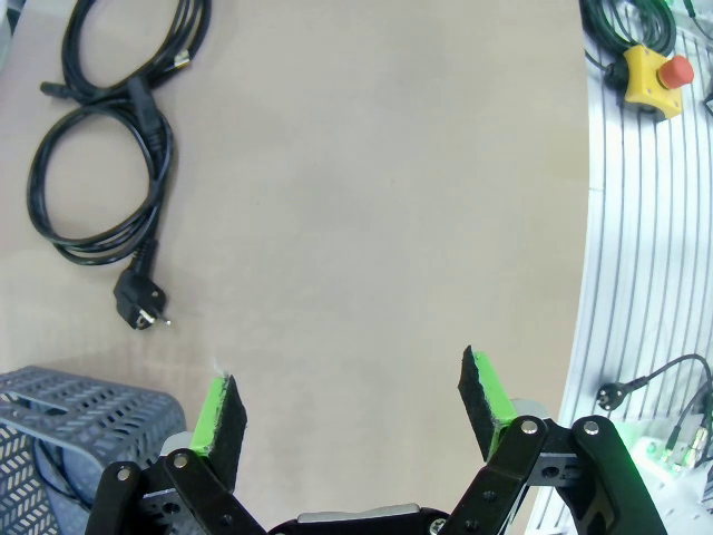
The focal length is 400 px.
Seen from the camera, of the yellow emergency-stop box at (652, 78) and the chunky plug at (140, 307) the further one is the yellow emergency-stop box.
Checking the spot at (491, 117) against the spot at (612, 390), the one with less depth is the spot at (491, 117).
The distance from the camera to the spot at (182, 338) is 29.4 cm.
From the lens, the spot at (589, 35) is about 40.3 cm away.
The distance from the spot at (589, 35) to the yellow emergency-stop box at (652, 78) is 10.6 cm.
